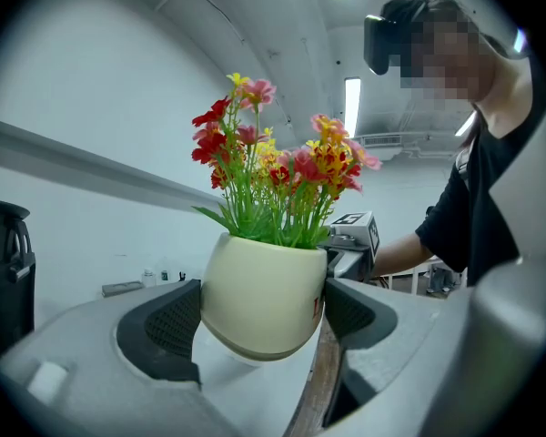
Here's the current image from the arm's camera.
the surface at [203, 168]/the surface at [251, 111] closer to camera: The surface at [203, 168]
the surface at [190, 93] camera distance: 0.82 m
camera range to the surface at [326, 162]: 0.08 m
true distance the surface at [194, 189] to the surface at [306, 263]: 1.13 m
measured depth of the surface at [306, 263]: 0.07 m
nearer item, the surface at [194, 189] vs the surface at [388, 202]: The surface at [194, 189]
